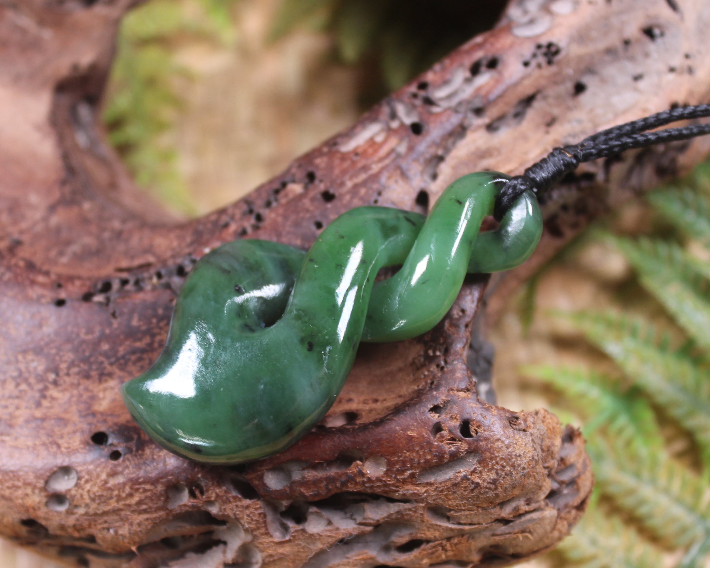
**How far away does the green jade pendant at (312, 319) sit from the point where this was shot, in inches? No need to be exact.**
4 in.

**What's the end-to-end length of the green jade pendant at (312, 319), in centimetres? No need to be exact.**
5 cm.

